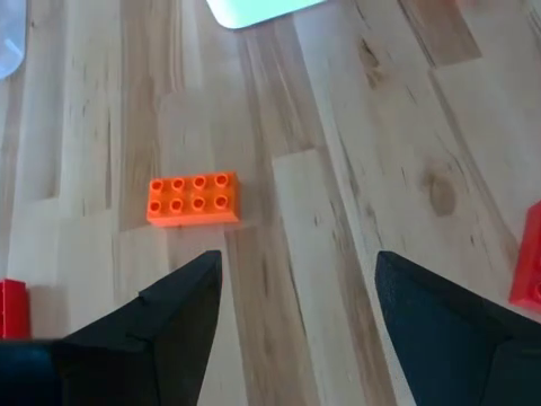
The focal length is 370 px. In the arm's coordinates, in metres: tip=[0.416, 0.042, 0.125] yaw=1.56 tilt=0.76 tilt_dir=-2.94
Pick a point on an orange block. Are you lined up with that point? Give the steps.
Orange block: pixel (193, 197)
Going straight down, the gripper lands at: (331, 315)
Error right in the picture ≈ -0.091 m
Error up in the picture ≈ 0.078 m
Picture right, in the arm's axes = (cos(yaw), sin(yaw)) = (cos(1.56), sin(1.56)) = (0.011, 1.000)
Picture up, in the arm's axes = (-sin(yaw), cos(yaw)) = (-1.000, 0.011)
Move = error right × picture right + error up × picture up = -0.091 × (0.011, 1.000) + 0.078 × (-1.000, 0.011) = (-0.079, -0.090) m
Goal = tip + move = (0.416, 0.042) + (-0.079, -0.090) = (0.337, -0.048) m
Length of the move = √((-0.079)² + (-0.090)²) = 0.120 m
Lined up (within 0.02 m)? 0.120 ≥ 0.02, so no
